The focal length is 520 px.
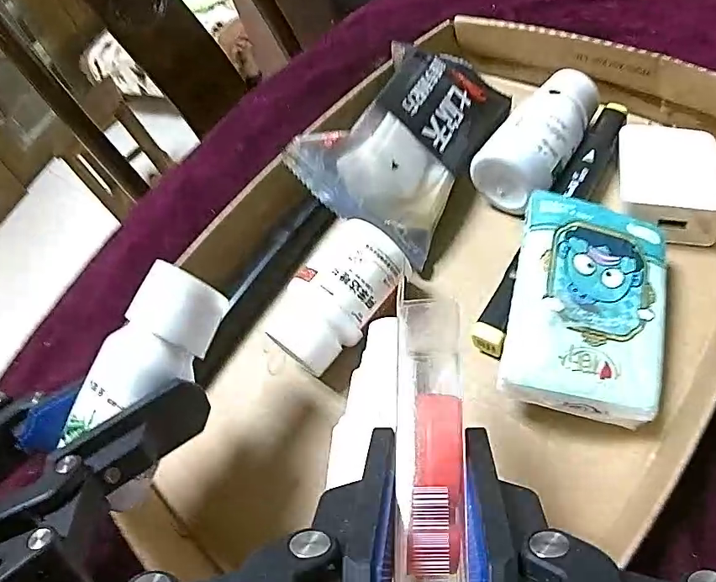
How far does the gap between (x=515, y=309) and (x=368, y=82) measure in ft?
0.520

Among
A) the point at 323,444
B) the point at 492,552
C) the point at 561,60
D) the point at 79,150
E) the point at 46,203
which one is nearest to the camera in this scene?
the point at 492,552

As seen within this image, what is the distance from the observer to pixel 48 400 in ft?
0.505

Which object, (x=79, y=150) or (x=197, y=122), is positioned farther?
(x=79, y=150)

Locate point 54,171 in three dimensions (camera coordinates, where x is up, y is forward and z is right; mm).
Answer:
(632, 2344, -1618)

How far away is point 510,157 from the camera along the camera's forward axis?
0.193 meters

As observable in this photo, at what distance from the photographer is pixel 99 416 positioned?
0.139 metres

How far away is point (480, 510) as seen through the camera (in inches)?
3.22

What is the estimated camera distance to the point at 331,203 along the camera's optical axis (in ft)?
0.687

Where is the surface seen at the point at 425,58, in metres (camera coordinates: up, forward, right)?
(0.111, 0.228, 0.030)

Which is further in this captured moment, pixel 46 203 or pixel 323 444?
pixel 46 203

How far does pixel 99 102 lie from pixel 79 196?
802mm

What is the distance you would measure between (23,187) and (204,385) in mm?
2882

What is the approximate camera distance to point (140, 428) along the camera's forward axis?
5.23 inches

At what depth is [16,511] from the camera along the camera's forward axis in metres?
0.100

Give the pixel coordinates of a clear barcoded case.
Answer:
(430, 429)

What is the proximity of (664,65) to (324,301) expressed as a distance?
0.190 meters

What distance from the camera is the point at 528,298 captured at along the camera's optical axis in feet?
0.512
